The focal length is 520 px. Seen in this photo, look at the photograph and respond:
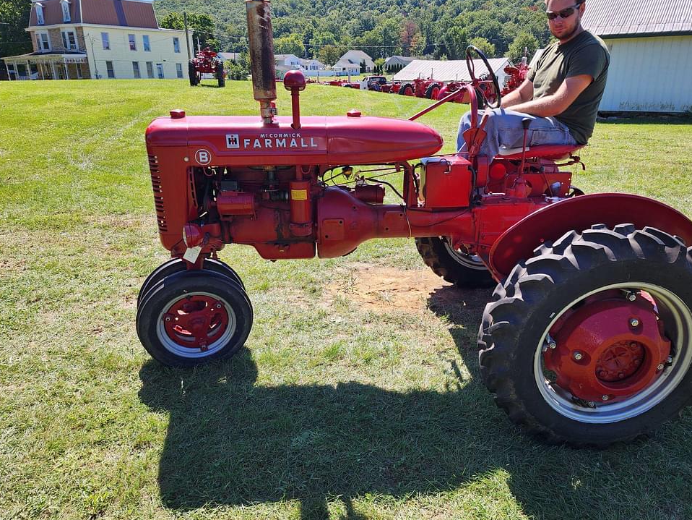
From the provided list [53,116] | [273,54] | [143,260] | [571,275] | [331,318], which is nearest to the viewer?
[571,275]

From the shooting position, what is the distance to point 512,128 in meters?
3.31

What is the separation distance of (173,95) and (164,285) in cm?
1697

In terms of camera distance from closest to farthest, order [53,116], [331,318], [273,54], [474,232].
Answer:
[273,54]
[474,232]
[331,318]
[53,116]

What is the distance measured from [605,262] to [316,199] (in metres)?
1.71

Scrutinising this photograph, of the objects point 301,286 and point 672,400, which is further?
point 301,286

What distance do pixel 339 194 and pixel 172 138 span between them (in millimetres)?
1045

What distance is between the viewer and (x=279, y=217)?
10.7 ft

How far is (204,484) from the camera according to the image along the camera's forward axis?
8.14 ft

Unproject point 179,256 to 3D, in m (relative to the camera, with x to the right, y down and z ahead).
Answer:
(-1.05, -0.02, 3.31)

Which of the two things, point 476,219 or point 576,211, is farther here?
point 476,219

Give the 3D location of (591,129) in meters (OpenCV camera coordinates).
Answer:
(1.66, -0.88, 3.50)

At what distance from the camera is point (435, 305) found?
4.24 metres

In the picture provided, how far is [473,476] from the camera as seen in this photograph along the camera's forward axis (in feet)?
8.16

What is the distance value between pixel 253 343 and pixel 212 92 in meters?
18.6

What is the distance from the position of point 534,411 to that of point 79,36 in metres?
51.8

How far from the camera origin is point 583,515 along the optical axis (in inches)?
89.4

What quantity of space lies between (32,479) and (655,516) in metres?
2.87

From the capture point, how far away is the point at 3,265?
5.09 m

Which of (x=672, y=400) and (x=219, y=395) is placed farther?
(x=219, y=395)

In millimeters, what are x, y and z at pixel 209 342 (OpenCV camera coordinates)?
(-899, 542, 3441)

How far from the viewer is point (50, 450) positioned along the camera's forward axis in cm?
270

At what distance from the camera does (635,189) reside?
7773mm
